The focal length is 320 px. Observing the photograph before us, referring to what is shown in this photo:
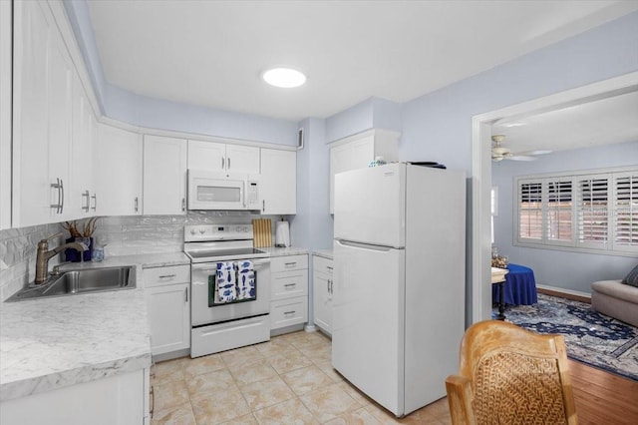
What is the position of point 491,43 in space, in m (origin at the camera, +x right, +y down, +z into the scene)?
(1.11, -1.08, 2.03)

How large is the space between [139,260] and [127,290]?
3.63 feet

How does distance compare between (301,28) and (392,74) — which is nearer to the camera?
(301,28)

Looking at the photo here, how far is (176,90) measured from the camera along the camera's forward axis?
9.38 feet

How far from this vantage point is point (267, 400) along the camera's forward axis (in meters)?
2.30

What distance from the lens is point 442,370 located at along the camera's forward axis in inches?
89.4

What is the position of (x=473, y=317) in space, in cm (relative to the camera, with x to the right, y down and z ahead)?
(118, 81, 242)

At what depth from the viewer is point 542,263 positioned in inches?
224

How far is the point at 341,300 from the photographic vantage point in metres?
2.58

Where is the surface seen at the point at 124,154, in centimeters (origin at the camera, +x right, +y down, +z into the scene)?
(-180, -54, 292)

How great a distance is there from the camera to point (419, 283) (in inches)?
84.2

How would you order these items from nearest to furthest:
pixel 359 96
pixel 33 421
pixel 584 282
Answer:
pixel 33 421 → pixel 359 96 → pixel 584 282

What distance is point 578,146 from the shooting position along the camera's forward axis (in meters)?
5.14

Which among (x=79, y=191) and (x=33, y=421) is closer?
(x=33, y=421)

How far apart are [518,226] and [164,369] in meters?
6.24

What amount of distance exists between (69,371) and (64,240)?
7.60ft

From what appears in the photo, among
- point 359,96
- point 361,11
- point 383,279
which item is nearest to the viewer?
point 361,11

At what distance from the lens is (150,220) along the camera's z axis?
11.0 ft

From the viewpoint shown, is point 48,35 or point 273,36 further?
point 273,36

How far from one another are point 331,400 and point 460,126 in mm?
2336

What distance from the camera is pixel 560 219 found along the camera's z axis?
554 cm

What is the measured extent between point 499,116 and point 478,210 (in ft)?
2.26

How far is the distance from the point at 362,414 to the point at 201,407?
3.66ft
